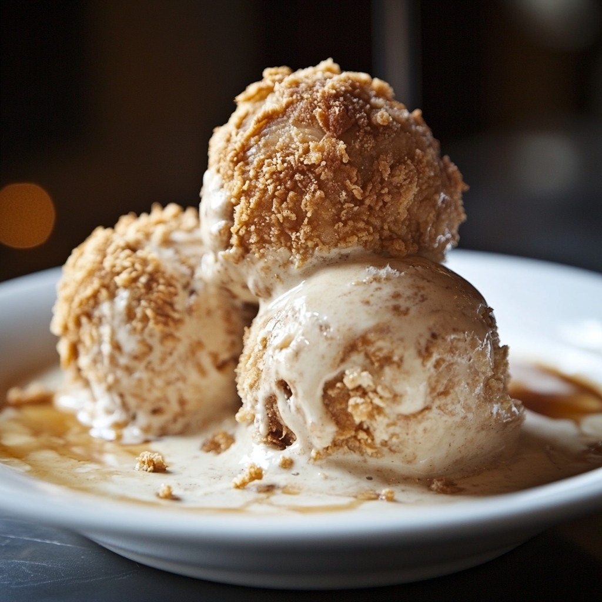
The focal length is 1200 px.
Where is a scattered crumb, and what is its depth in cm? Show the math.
Location: (29, 395)
Opposite edges: (6, 397), (53, 393)
Apparent span = sqrt((53 - 6)^2 + (397 - 393)^2) = 47 px
True span: about 1.2 cm
Depth = focal length * true span / apparent span = 1200 * 1.2 / 47 = 30.6 cm
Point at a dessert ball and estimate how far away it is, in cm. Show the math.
Location: (381, 368)
Opposite edges: (244, 351), (521, 406)
Apparent span = sqrt((521 - 244)^2 + (406 - 351)^2) = 282 px
True span: about 5.7 cm
Depth = focal length * true span / apparent span = 1200 * 5.7 / 282 = 24.3 cm
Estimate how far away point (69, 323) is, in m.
0.291
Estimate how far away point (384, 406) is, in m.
0.240
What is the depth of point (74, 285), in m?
0.292
